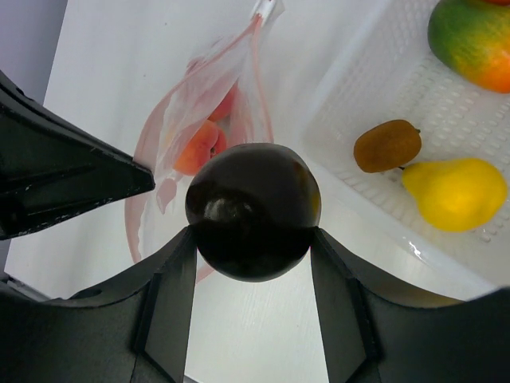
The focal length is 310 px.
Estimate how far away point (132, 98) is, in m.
0.528
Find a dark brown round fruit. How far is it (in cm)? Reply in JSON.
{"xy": [253, 208], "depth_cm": 12.2}
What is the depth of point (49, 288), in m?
0.571
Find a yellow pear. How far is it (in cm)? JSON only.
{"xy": [454, 194], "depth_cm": 27.7}
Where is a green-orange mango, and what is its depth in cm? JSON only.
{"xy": [474, 40], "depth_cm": 29.2}
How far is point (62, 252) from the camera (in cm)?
56.5
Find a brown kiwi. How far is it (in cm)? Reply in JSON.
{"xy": [387, 145], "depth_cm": 31.9}
